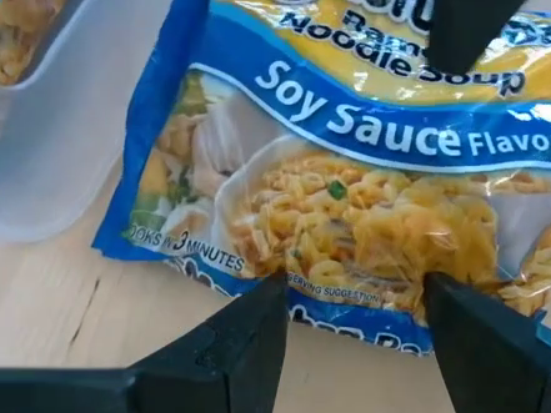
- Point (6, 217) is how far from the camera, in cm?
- 14.9 centimetres
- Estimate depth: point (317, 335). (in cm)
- 13.0 centimetres
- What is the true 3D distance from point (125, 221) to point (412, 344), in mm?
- 93 millimetres
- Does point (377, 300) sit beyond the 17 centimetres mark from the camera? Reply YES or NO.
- NO
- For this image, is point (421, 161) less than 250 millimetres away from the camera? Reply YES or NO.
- YES
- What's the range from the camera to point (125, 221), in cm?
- 12.9 centimetres
